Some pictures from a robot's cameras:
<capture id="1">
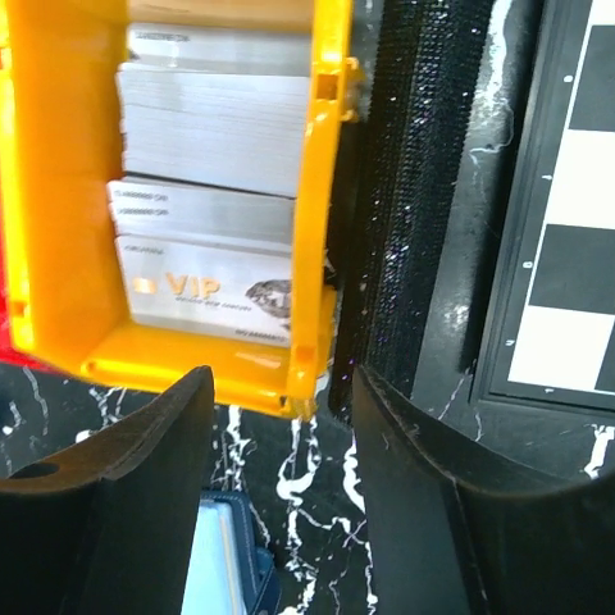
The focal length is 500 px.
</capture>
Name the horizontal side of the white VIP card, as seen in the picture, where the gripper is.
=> Right
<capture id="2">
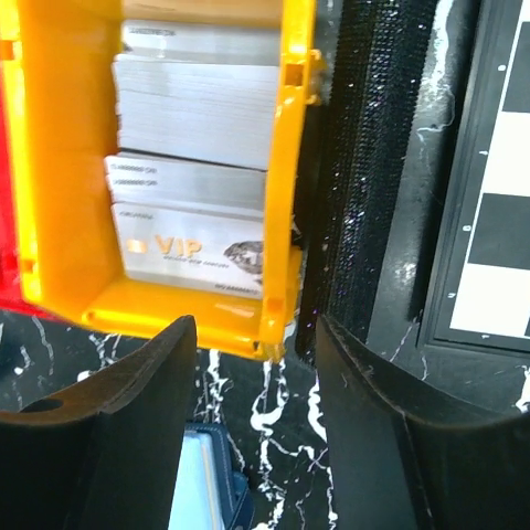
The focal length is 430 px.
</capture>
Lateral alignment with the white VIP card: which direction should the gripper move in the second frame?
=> Left
